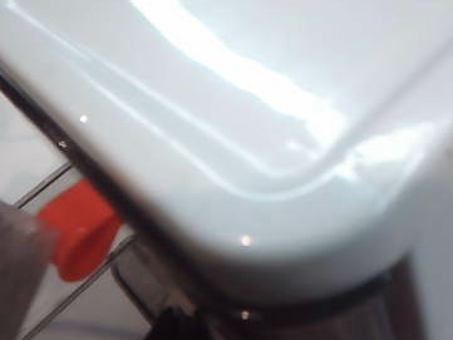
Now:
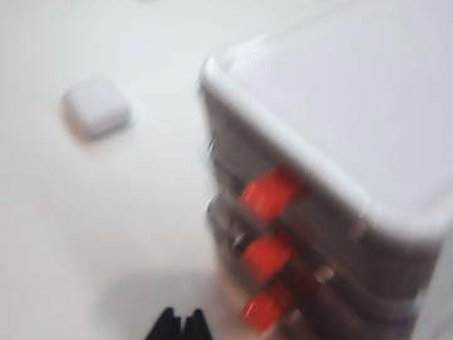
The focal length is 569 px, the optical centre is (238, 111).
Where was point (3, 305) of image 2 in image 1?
out of view
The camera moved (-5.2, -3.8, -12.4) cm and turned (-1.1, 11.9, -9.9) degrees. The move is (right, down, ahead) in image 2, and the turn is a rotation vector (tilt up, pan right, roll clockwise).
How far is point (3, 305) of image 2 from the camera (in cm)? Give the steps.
In image 1: out of view, so can't triangulate
Depth by eye ≈ 34.7 cm
